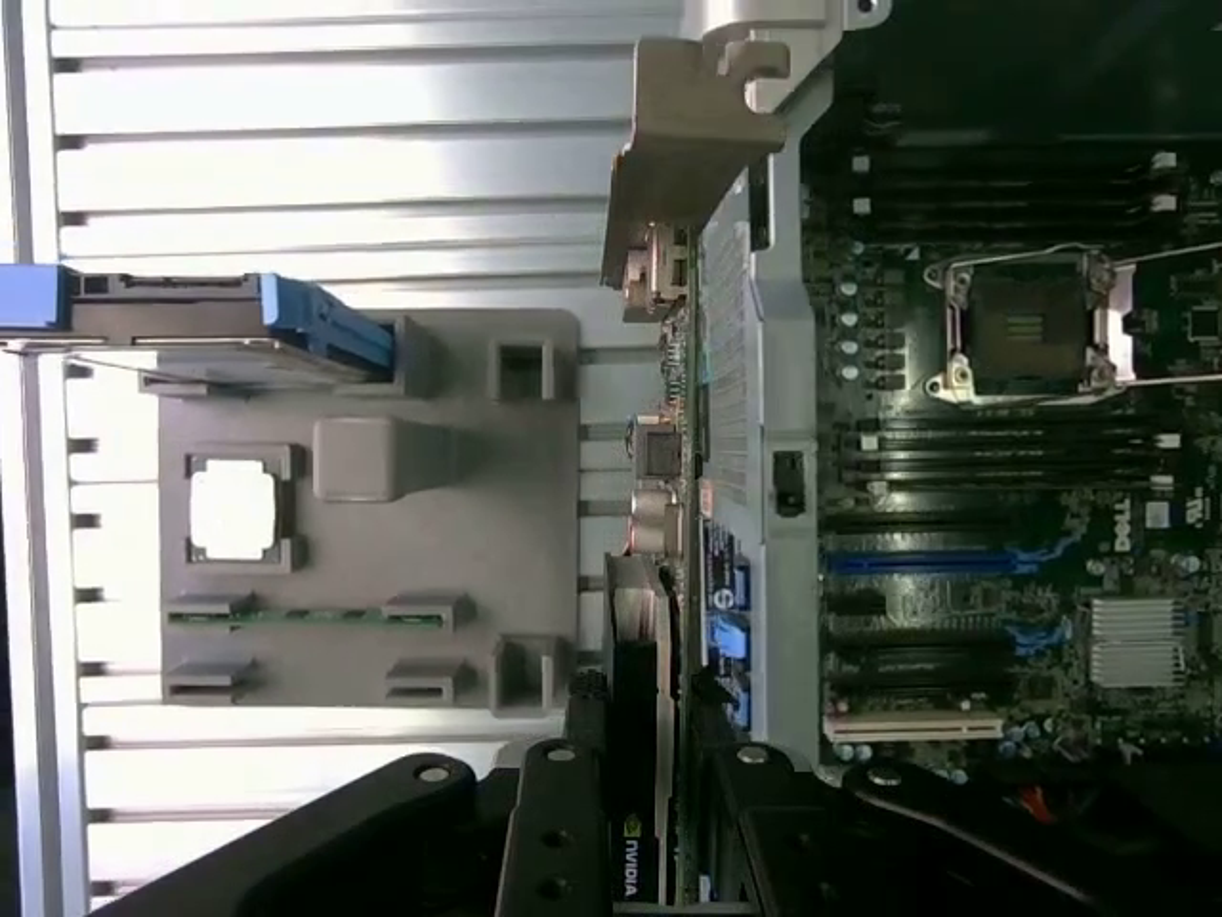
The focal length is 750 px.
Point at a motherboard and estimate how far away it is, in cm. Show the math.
Position in the image: (1016, 300)
Edges: (1012, 148), (1012, 772)
Span in pixels = 772 - 148 = 624 px
True span ≈ 31.2 cm
Depth = focal length * true span / span in pixels = 750 * 31.2 / 624 = 37.5 cm
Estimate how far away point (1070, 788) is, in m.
0.357
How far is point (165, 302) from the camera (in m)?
0.239
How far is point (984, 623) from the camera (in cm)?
37.9
